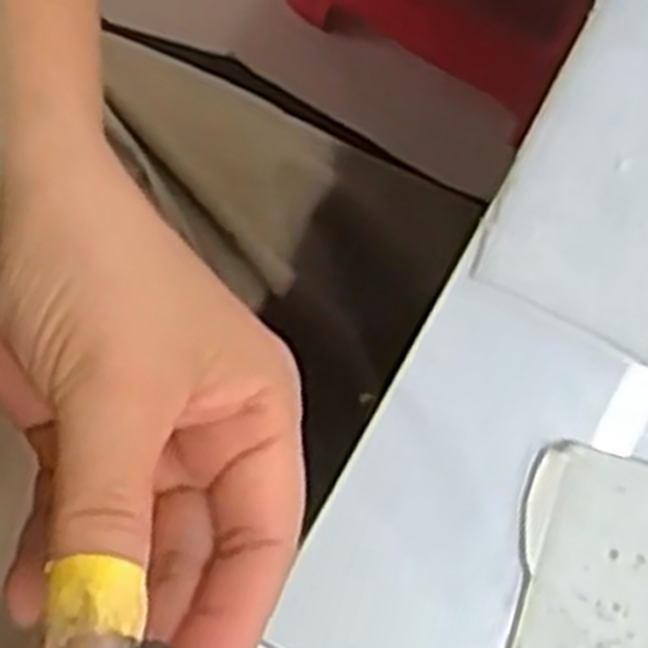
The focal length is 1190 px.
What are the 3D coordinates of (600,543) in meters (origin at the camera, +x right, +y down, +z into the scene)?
(0.072, 0.056, 0.316)

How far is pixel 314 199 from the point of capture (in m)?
0.498

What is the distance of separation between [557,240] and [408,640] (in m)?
0.114

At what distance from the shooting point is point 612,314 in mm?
328

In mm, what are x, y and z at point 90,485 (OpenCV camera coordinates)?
(-48, 33, 246)

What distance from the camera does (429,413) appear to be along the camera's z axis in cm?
32.0

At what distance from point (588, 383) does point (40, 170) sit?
15.6 centimetres

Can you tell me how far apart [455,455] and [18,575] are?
0.381 feet

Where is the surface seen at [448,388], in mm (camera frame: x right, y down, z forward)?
(33, 17, 321)

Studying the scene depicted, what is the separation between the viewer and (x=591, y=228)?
0.332 meters

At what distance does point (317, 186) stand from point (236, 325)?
22.8cm

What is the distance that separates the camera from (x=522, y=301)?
0.327m

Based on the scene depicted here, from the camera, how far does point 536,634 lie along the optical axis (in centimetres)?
31.2

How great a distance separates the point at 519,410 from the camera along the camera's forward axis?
12.66 inches

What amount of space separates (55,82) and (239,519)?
10.9 centimetres

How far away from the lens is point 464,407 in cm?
32.1

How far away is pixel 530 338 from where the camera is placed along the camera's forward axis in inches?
12.83

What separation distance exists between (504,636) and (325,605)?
0.047m
